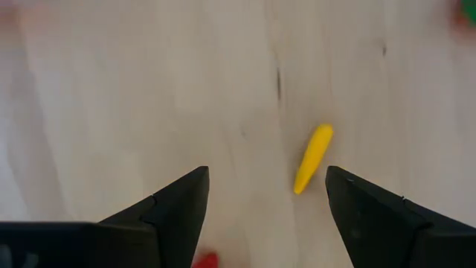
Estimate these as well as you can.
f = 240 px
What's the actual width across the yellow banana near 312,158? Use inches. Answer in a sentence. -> For the yellow banana near 312,158, the width is 0.7 in.
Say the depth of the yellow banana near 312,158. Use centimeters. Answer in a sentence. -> Relative to the camera, the yellow banana near 312,158 sits at a depth of 20.8 cm.
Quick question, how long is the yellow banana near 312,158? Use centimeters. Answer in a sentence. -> At its longest, the yellow banana near 312,158 measures roughly 6.8 cm.
